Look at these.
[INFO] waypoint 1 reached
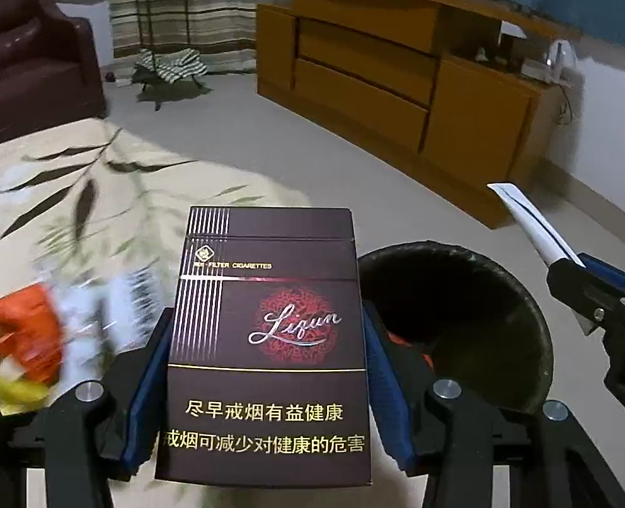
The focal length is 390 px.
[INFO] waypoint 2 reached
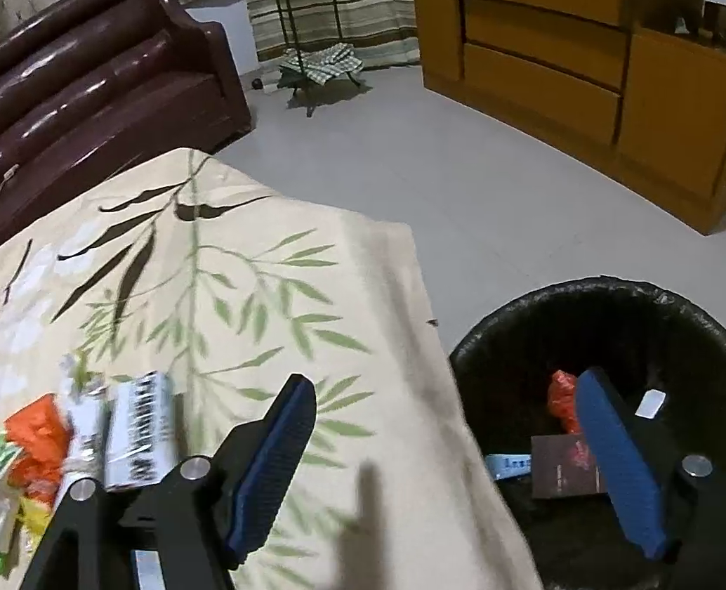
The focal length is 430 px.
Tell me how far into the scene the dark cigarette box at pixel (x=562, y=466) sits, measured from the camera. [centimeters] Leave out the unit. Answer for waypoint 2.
30.3

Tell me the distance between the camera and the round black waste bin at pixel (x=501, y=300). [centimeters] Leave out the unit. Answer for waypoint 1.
39.4

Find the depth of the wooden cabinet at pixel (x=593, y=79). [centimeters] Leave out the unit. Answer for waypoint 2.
96.0

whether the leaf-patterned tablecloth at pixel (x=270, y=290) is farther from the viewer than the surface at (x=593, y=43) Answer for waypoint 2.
nope

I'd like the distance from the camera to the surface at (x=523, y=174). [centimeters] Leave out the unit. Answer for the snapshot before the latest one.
116.8

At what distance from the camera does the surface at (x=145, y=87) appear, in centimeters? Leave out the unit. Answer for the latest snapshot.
163.4

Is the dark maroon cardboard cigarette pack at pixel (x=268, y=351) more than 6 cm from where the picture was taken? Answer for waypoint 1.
yep

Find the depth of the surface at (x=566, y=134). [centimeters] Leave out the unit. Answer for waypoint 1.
131.1

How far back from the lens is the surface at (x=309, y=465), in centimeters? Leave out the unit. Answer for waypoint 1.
8.5

